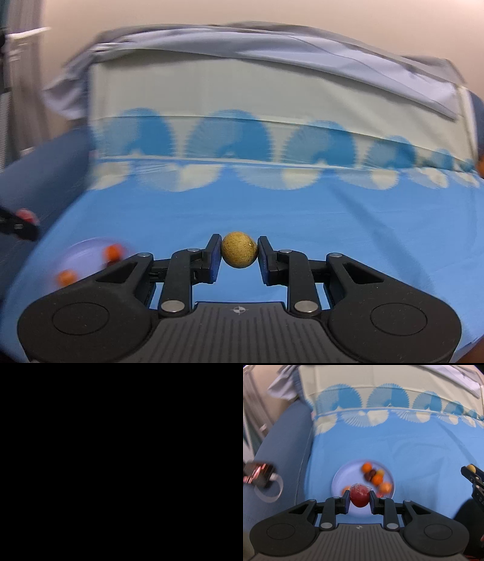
(1) Need the farther of point (x=287, y=442) and point (x=445, y=510) from the camera.
A: point (x=445, y=510) B: point (x=287, y=442)
Solution: B
(2) Work out how far the plate at (x=337, y=481) is from point (x=440, y=414).
A: 31.3 inches B: 15.7 inches
Solution: A
(3) Is it the plate at (x=337, y=481) or point (x=383, y=391) that's closer to the camera?
A: the plate at (x=337, y=481) B: point (x=383, y=391)
Solution: A
(4) How far apart, point to point, are point (x=373, y=403) and point (x=287, y=442)?
A: 19.5 inches B: 5.9 inches C: 3.2 inches D: 10.7 inches
Solution: A
